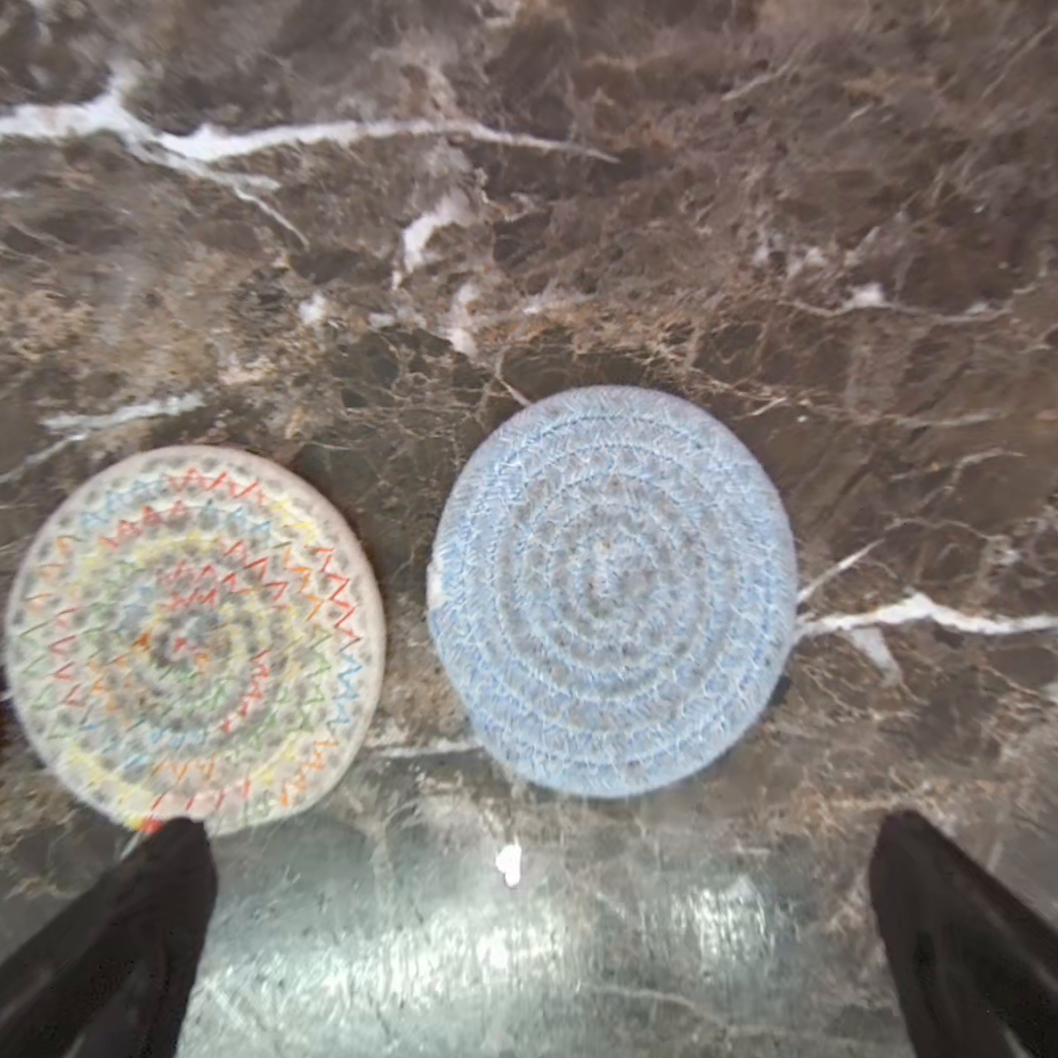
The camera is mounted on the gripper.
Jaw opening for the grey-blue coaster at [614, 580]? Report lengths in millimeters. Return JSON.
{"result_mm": 104}
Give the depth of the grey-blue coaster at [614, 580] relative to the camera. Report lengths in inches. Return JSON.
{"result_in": 7.6}
